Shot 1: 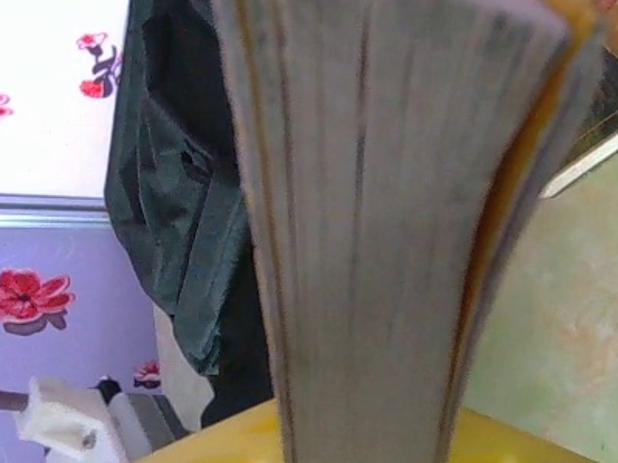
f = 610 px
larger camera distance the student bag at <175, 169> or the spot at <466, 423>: the student bag at <175, 169>
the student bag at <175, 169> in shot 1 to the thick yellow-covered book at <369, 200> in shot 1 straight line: 402 mm
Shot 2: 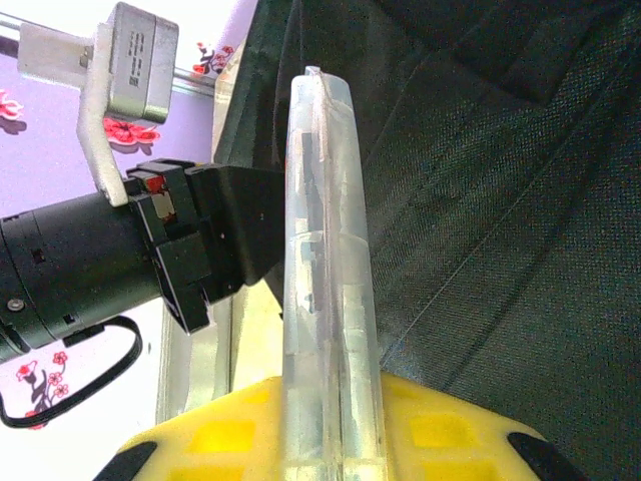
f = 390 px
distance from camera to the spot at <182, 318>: 161 mm
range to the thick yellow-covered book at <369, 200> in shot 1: 47 mm
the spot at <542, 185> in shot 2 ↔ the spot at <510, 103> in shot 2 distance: 34 mm
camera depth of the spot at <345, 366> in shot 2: 70 mm
